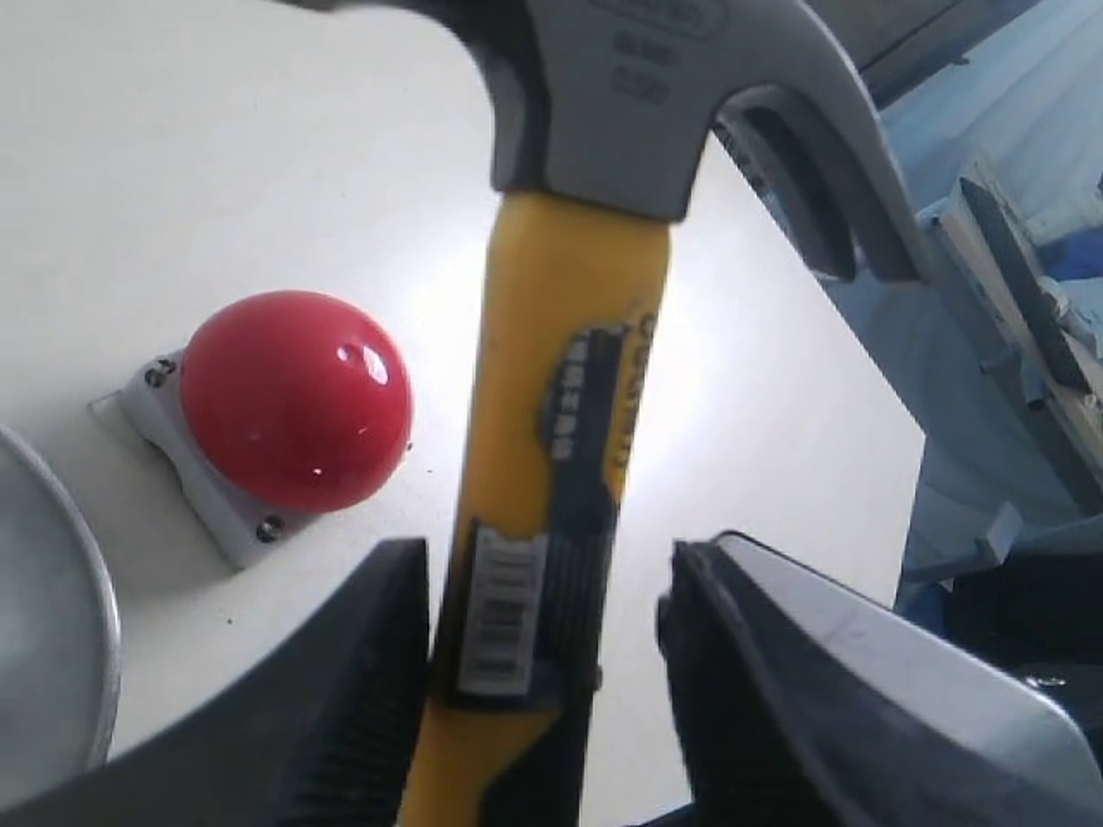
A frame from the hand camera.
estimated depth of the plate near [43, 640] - 10 in
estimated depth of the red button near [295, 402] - 12 in
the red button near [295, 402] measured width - 4 in
